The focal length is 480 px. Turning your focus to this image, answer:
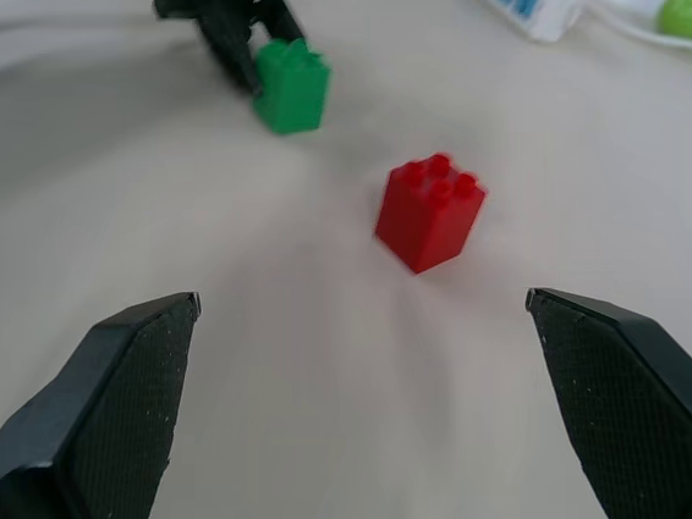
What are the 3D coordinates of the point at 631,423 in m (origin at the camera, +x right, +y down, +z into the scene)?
(0.041, 0.023, 0.068)

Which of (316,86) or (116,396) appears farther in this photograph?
(316,86)

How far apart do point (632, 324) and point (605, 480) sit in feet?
0.081

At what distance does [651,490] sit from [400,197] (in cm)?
16.2

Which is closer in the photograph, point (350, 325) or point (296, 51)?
point (350, 325)

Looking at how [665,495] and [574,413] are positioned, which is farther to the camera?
[574,413]

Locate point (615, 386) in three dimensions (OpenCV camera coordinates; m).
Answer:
(0.040, 0.019, 0.072)

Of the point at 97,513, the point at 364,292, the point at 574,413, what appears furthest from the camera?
the point at 364,292

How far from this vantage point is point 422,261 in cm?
21.7

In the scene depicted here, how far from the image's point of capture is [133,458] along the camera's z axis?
68 millimetres

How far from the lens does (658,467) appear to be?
6.3cm

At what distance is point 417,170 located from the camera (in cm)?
21.0

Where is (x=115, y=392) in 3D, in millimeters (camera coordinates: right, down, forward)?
(-31, 18, 64)

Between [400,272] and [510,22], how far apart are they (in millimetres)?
404

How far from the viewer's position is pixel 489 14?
0.519 metres

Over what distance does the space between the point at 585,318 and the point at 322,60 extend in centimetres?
23.0

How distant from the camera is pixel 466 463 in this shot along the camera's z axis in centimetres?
15.5

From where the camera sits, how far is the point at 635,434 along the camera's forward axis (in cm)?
6.7

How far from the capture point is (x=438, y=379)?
7.09 inches

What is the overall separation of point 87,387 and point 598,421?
76 millimetres

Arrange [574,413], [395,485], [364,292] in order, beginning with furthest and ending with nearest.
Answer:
[364,292] > [395,485] > [574,413]

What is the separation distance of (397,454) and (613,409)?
0.096 meters

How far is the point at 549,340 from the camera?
95mm
